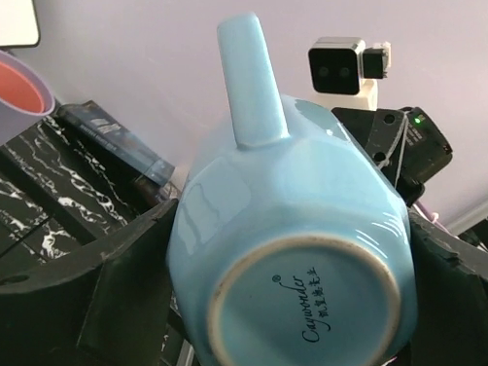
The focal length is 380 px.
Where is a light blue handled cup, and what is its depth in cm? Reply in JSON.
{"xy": [289, 254], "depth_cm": 8.1}
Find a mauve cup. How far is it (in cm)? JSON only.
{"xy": [15, 89], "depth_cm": 42.7}
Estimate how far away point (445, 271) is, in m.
0.099
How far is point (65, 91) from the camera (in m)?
0.737
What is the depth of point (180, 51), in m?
0.730
